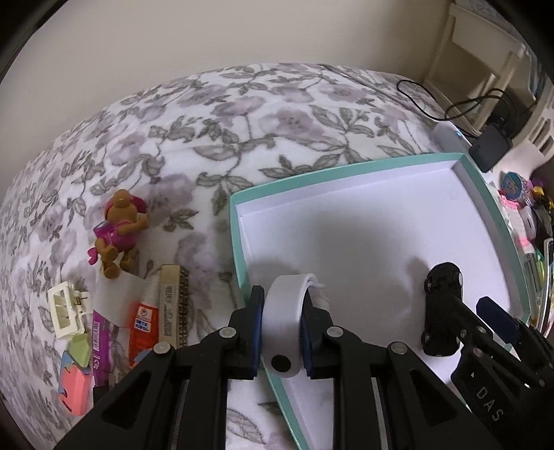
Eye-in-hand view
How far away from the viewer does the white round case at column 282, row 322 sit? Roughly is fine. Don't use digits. ninety millimetres
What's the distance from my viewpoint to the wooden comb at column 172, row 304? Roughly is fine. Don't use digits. one hundred twenty-seven millimetres
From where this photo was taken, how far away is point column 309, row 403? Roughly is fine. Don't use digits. one hundred seventeen millimetres
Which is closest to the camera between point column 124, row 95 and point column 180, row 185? point column 180, row 185
